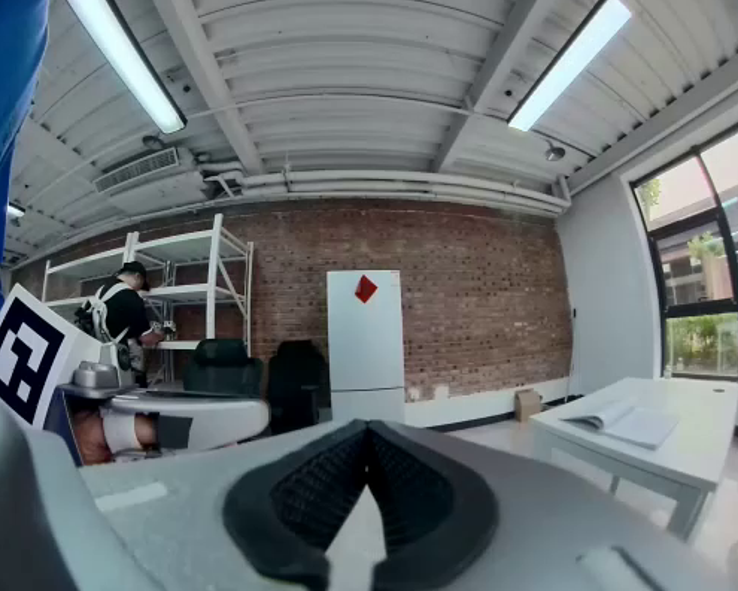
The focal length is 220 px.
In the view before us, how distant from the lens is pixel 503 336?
233.4cm

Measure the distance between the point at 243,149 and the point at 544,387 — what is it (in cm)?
427.8

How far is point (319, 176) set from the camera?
2.033m

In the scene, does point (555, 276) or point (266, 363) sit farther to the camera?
point (555, 276)

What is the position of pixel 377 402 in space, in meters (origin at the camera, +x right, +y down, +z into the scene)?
(0.064, 0.754, 1.483)

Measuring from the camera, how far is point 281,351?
2.048 metres

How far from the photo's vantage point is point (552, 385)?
227.8 cm

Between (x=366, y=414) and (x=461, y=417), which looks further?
(x=461, y=417)

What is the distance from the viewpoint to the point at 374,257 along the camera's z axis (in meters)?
2.366

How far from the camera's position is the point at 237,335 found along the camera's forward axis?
2.062 meters

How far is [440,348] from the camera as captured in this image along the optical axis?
2260 millimetres

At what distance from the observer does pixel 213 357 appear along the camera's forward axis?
48.90 inches

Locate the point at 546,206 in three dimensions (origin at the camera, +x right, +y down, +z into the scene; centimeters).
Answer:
(226.3, -116.8, 235.5)

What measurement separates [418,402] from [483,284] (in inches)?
59.18

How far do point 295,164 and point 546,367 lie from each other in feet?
12.797

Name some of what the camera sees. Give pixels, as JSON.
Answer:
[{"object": "book", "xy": [626, 418]}, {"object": "table", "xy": [701, 454]}]

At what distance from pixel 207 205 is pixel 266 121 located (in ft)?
3.915

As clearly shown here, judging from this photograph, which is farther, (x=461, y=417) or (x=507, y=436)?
(x=461, y=417)
